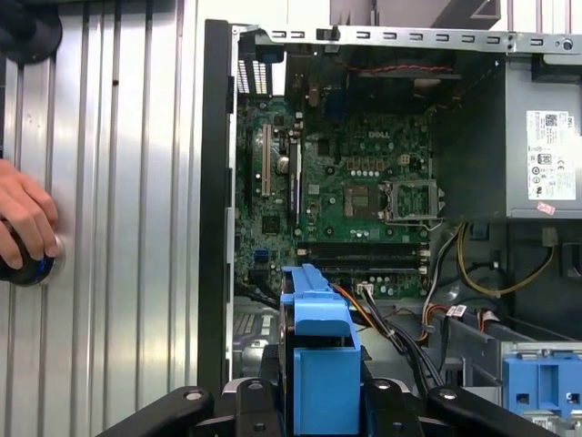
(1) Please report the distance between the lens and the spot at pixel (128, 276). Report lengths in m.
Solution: ~0.453 metres.
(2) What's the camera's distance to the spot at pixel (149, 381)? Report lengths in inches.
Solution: ~17.7 inches.
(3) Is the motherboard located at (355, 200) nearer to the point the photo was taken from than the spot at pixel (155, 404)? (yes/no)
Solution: No.
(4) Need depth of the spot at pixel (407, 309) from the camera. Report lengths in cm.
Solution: ~44.9 centimetres.
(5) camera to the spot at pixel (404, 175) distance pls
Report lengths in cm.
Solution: ~44.8 centimetres.
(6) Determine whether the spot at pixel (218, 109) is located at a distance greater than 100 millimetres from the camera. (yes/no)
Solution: Yes.
